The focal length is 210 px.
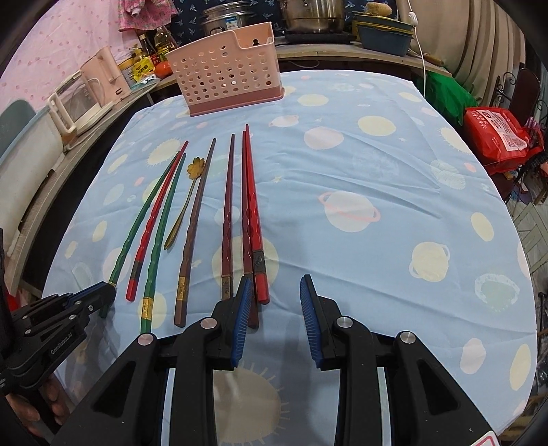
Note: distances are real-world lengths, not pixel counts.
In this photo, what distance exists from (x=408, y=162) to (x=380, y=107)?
0.143m

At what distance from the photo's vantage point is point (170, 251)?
7.05 inches

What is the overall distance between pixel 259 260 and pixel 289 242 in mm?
28

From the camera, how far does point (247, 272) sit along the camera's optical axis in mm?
154

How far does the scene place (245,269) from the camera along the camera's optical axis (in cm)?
15.6

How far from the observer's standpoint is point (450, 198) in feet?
0.519

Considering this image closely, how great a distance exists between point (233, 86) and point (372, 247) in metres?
0.332

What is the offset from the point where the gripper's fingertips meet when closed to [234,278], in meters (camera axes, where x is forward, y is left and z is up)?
(0.026, 0.032, 0.001)

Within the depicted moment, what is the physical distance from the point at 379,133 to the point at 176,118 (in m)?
0.383

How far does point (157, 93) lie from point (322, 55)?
2.113ft

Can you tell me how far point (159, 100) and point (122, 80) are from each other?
20.3 cm

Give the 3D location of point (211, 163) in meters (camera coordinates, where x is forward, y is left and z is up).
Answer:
(0.239, 0.077, 0.080)

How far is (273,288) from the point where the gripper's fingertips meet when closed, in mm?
17

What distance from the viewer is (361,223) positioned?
6.37 inches

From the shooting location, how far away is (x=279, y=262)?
15.6 cm

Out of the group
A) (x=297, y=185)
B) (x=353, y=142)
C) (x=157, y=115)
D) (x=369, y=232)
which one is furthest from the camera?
(x=157, y=115)

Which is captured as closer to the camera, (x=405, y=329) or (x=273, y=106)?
(x=405, y=329)

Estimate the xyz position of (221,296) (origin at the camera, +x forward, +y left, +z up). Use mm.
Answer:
(148, 40, -49)

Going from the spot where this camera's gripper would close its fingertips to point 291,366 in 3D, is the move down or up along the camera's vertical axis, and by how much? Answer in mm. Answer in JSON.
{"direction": "down", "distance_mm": 50}

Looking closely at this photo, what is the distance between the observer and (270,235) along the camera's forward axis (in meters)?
0.170

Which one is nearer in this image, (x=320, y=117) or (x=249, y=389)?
(x=249, y=389)

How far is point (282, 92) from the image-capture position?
1.059ft

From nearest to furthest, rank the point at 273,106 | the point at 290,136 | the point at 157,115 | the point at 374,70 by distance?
the point at 290,136 → the point at 273,106 → the point at 157,115 → the point at 374,70

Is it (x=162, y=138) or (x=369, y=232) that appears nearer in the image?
(x=369, y=232)

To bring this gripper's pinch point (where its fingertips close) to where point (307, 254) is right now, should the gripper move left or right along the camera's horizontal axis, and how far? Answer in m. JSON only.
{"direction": "right", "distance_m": 0.022}

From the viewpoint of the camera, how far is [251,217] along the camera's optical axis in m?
0.180

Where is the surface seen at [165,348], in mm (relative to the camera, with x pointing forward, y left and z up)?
(67, 44, -47)
